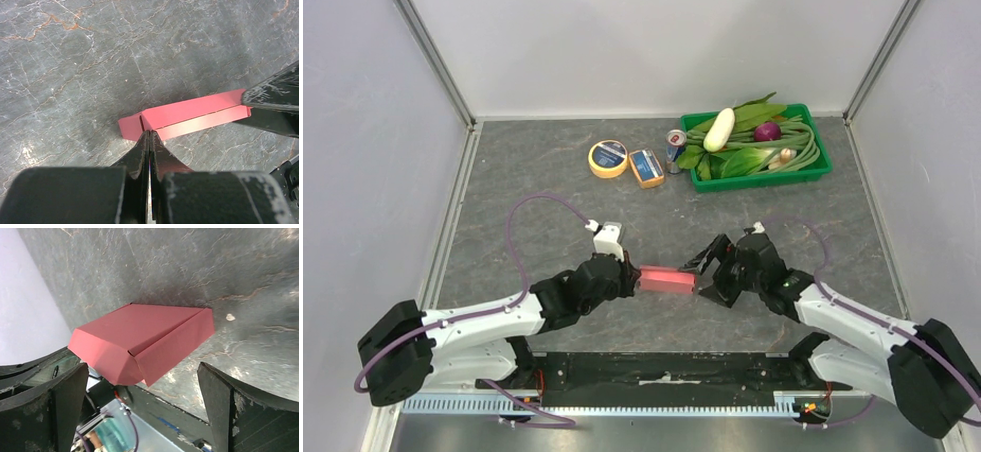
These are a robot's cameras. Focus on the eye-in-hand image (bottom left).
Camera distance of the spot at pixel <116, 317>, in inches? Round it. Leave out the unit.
8

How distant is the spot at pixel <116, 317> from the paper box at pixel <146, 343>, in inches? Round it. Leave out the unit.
4

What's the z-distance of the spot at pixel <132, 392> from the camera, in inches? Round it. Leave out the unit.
17

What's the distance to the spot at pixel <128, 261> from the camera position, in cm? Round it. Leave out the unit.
22

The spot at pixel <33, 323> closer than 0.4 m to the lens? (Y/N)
N.

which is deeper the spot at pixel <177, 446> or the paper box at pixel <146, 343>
spot at pixel <177, 446>

